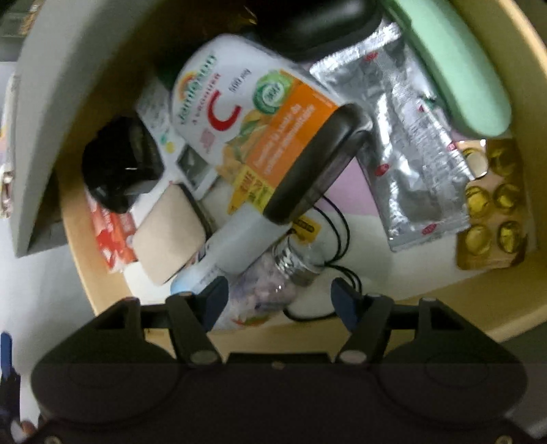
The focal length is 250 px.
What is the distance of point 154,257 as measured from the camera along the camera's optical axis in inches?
8.81

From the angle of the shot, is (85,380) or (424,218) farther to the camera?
(424,218)

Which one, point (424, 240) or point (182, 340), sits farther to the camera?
point (424, 240)

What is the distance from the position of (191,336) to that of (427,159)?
0.133 metres

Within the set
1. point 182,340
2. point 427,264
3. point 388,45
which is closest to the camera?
point 182,340

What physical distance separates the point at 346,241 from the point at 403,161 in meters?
0.063

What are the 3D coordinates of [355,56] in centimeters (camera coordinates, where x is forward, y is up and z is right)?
(11.6, 9.9, 4.4)

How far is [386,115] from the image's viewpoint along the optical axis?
119mm

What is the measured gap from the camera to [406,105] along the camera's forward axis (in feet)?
0.366

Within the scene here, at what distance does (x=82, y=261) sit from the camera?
0.245 m

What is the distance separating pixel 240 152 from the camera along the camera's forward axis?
0.374 feet

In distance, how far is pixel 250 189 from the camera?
11.6 cm

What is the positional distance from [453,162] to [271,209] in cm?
9.8

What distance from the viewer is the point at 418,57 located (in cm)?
10.0

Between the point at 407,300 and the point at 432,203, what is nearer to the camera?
the point at 432,203

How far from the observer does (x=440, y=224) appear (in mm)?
123

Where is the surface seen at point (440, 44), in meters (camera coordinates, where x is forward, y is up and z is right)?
(0.083, 0.093, 0.082)

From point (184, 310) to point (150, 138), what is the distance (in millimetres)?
176

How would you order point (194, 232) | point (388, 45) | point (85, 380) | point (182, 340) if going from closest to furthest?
point (85, 380) → point (182, 340) → point (388, 45) → point (194, 232)

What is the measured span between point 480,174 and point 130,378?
170 millimetres

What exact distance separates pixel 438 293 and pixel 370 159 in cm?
9.7

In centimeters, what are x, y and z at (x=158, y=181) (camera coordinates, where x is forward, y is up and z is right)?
(21.0, 4.2, -10.8)

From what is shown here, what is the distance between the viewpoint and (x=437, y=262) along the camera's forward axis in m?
0.137
